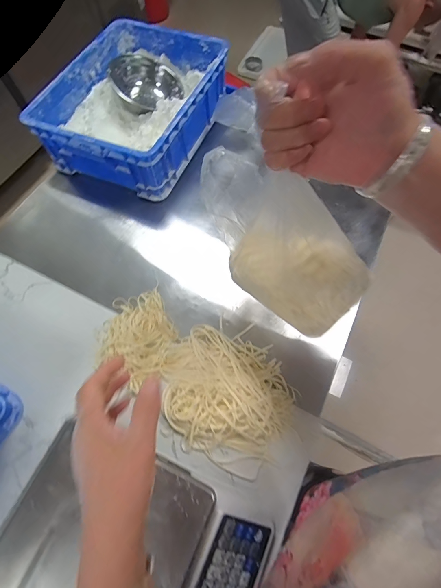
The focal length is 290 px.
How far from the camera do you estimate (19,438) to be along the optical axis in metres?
0.49

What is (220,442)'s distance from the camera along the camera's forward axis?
0.48 m

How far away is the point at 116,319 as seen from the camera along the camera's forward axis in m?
0.55

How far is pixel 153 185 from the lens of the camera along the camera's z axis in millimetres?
662

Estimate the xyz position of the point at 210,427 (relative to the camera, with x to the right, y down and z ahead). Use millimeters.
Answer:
(-15, 215, 471)

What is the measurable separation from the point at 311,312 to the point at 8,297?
0.59 metres

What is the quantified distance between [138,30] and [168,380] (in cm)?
90.4

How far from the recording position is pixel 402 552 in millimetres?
188

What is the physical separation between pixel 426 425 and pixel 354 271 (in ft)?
4.61

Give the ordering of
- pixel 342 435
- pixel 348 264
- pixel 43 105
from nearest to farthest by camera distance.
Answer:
pixel 348 264 → pixel 43 105 → pixel 342 435

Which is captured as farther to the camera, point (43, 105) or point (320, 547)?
point (43, 105)

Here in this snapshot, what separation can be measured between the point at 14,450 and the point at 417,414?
1.52 metres

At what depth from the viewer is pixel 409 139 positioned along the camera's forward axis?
20.1cm

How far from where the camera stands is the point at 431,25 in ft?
4.83

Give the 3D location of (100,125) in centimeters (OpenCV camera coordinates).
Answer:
(-30.3, -42.4, 73.9)

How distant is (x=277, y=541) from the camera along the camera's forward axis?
1.369 feet

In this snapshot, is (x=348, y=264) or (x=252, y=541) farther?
(x=252, y=541)

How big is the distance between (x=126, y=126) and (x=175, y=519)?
2.764 feet

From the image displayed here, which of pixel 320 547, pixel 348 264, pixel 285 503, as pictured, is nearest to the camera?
pixel 320 547

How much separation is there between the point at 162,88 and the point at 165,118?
8.03 inches

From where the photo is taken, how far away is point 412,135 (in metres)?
0.20

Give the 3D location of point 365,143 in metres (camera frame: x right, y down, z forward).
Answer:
(0.105, -0.109, 0.212)

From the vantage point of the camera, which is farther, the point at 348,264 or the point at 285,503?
the point at 285,503
